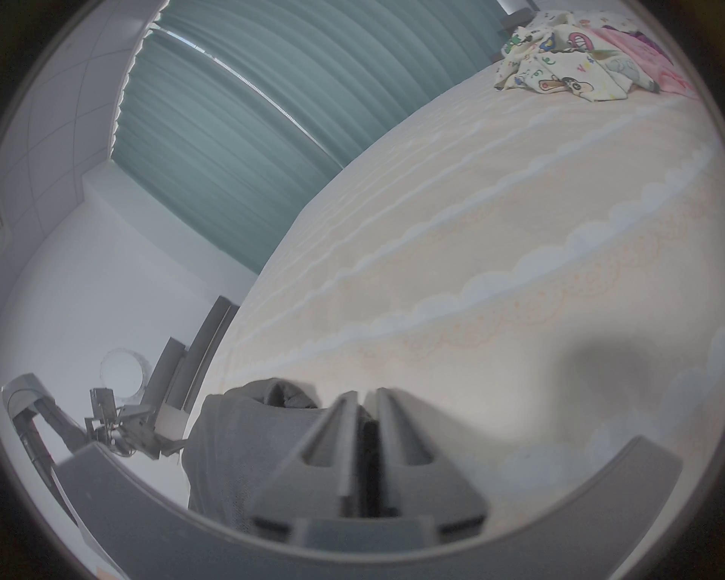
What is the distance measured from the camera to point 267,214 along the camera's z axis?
1.67 metres

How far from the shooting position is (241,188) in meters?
1.47

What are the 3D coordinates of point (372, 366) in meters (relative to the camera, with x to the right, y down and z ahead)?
(0.006, 0.042, 0.104)

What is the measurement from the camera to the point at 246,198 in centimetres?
154.8

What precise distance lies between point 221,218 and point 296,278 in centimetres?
206.0

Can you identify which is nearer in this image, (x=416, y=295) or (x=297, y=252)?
(x=416, y=295)

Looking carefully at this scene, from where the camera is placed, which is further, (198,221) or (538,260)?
(198,221)

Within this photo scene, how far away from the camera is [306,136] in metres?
1.18

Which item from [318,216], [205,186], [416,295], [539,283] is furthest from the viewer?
[205,186]

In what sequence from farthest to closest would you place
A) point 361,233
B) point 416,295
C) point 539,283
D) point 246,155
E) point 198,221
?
point 198,221 > point 246,155 > point 361,233 > point 416,295 > point 539,283

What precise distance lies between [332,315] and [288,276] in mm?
226

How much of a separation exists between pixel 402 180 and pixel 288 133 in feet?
4.86

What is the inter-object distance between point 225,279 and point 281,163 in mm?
1386

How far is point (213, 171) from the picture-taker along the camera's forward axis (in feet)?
4.35

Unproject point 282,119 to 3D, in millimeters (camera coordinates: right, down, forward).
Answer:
(-570, -1232, 1067)

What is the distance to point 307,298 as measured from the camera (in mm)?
224

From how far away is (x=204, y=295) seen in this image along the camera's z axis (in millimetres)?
1742

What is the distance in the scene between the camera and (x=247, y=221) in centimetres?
172.1

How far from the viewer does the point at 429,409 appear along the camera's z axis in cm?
7.1

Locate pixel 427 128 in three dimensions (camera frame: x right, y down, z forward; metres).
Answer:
(0.143, -0.352, 0.339)

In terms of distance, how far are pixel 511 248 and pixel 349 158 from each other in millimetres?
1557

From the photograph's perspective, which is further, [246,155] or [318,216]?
[246,155]

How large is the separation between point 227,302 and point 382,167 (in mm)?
2164
